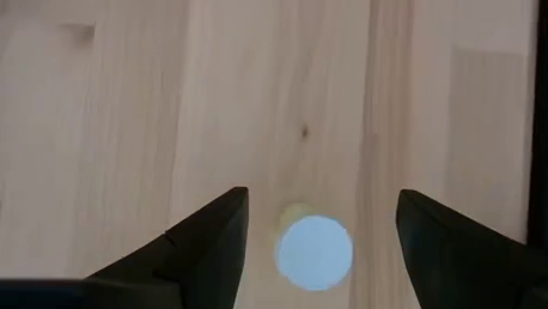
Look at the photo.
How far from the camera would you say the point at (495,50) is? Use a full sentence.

Measured from the camera, the point at (495,50) is 20.7 centimeters away.

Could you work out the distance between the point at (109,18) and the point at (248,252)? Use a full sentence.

The direct distance between the point at (109,18) and the point at (248,252) works out to 14.2 centimeters.

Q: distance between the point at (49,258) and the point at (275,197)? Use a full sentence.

The segment joining the point at (49,258) and the point at (275,197) has a length of 11.8 centimeters.

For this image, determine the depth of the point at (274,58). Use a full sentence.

The distance from the camera to the point at (274,58) is 20.4 centimeters.

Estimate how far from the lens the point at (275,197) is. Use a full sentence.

Seen from the camera, the point at (275,197) lies at a depth of 20.2 centimeters.

